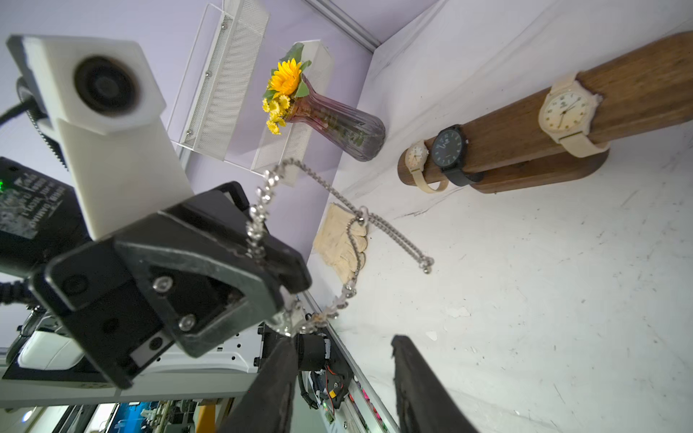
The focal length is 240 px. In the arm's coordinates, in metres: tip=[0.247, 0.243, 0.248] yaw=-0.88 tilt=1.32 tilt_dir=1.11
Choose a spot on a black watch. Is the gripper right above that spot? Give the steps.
Black watch: pixel (448, 148)
Where the gripper would land: (585, 378)
Gap right in the image ≈ 0.001 m
Gap up in the image ≈ 0.195 m
Image right, in the arm's axes = (cos(yaw), sin(yaw)) = (cos(-0.88), sin(-0.88)) = (0.637, -0.771)
Image up, in the arm's axes = (-sin(yaw), cos(yaw)) = (0.771, 0.637)
Move = gap right × image right + gap up × image up = 0.001 × (0.637, -0.771) + 0.195 × (0.771, 0.637) = (0.151, 0.123) m
Target = tip + move = (0.247, 0.243) + (0.151, 0.123) = (0.398, 0.366) m
Length of the move = √(0.151² + 0.123²) = 0.195 m
Lined up (within 0.02 m)? 0.195 ≥ 0.02, so no
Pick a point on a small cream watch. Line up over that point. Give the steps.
Small cream watch: pixel (415, 156)
Where the gripper would land: (585, 378)
Gap right in the image ≈ -0.039 m
Gap up in the image ≈ 0.219 m
Image right, in the arm's axes = (cos(yaw), sin(yaw)) = (cos(-0.88), sin(-0.88)) = (0.637, -0.771)
Image up, in the arm's axes = (-sin(yaw), cos(yaw)) = (0.771, 0.637)
Move = gap right × image right + gap up × image up = -0.039 × (0.637, -0.771) + 0.219 × (0.771, 0.637) = (0.144, 0.170) m
Target = tip + move = (0.247, 0.243) + (0.144, 0.170) = (0.391, 0.413) m
Length of the move = √(0.144² + 0.170²) = 0.223 m
Lined up before the move (within 0.02 m)? 0.223 ≥ 0.02, so no
